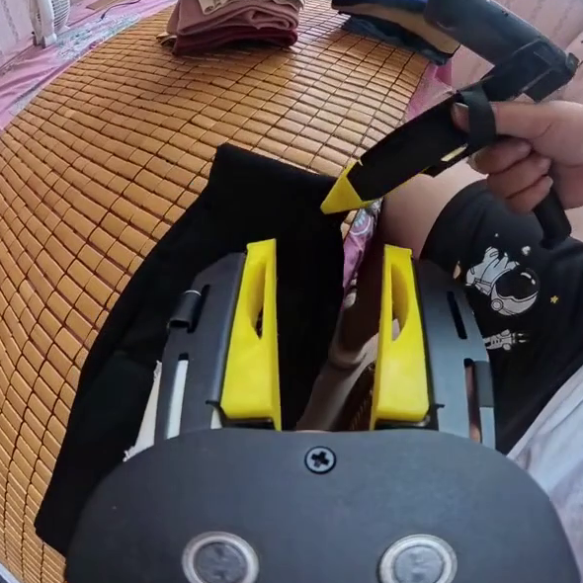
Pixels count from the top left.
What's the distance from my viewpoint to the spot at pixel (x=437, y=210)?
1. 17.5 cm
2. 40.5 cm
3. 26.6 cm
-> 3. 26.6 cm
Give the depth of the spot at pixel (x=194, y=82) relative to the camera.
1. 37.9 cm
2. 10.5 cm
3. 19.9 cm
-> 1. 37.9 cm
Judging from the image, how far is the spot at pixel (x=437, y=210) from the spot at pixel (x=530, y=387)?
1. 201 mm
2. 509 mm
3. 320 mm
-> 1. 201 mm
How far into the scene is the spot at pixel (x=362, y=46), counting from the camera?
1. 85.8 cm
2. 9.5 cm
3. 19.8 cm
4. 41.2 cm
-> 4. 41.2 cm
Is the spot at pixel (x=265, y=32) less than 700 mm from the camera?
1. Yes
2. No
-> 1. Yes
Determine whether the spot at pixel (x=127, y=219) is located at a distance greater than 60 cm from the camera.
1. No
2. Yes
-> 1. No
